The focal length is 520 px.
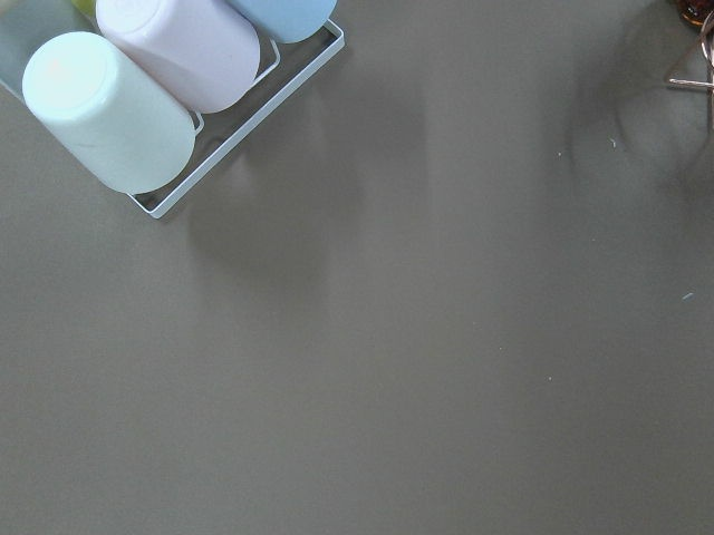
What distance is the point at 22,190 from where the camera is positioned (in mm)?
435

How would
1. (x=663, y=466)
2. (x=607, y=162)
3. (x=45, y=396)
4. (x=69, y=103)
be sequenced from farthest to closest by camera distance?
(x=607, y=162)
(x=45, y=396)
(x=663, y=466)
(x=69, y=103)

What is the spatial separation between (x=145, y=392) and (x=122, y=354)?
1.40 inches

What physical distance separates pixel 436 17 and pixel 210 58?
233 millimetres

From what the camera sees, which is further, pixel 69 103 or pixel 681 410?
pixel 681 410

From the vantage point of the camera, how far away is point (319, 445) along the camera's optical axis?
383mm

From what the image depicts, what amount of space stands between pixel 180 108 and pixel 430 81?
217mm

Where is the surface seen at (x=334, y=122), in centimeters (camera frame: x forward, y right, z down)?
(44.1, -2.0, -12.6)

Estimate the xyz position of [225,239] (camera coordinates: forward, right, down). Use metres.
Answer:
(0.421, -0.107, -0.026)

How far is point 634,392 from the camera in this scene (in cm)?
38.4

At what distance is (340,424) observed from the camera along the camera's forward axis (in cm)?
38.6

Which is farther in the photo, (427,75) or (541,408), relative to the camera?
(427,75)

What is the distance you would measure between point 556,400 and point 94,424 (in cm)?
34.7

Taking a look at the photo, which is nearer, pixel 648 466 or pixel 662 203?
pixel 648 466

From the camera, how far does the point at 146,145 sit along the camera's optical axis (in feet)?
1.03

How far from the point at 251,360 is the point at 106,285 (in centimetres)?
13.3

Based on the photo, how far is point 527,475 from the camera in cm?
37.4

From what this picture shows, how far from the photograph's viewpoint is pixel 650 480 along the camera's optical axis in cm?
37.0

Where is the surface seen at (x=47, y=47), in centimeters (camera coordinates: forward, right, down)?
(28.0, -16.8, -12.1)

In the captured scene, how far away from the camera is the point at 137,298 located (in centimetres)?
41.2

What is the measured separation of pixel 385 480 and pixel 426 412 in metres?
0.06

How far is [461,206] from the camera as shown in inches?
16.54

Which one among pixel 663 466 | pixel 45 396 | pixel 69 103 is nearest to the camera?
pixel 69 103
